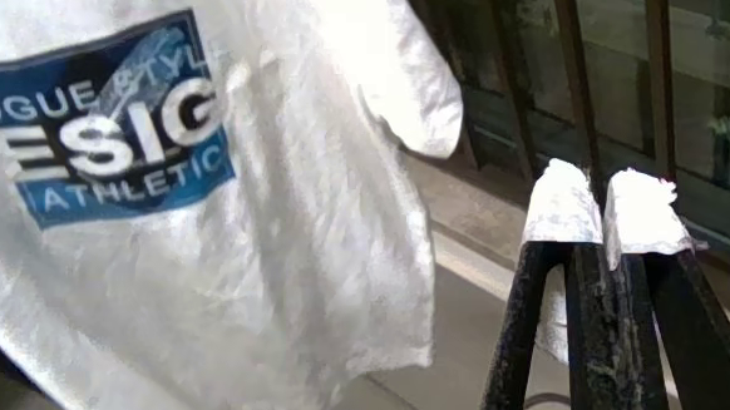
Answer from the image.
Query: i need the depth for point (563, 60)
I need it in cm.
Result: Depth: 102.7 cm.
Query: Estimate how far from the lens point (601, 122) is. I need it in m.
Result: It's 1.080 m away.
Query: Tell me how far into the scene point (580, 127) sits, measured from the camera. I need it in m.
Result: It's 1.097 m away.
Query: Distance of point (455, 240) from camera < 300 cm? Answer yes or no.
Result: yes
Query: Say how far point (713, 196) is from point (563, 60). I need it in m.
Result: Just about 0.268 m.
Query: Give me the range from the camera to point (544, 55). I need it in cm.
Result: Point (544, 55) sits about 107.2 cm away.
